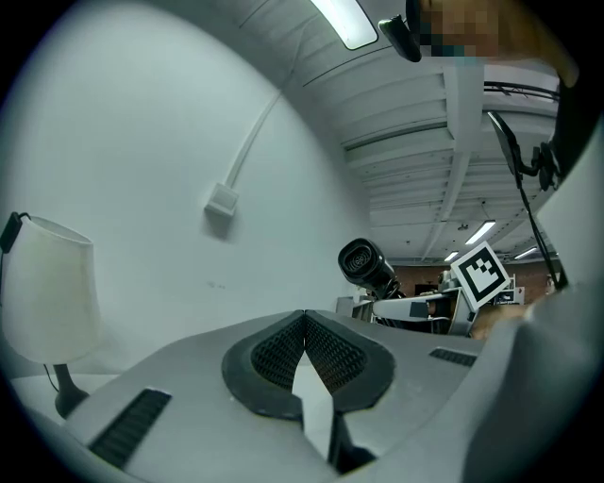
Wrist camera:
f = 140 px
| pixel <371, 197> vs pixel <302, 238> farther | pixel <371, 197> |
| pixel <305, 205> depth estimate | 0.80 m |
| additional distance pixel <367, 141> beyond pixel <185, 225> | 0.93 m |
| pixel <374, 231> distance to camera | 3.62 m |
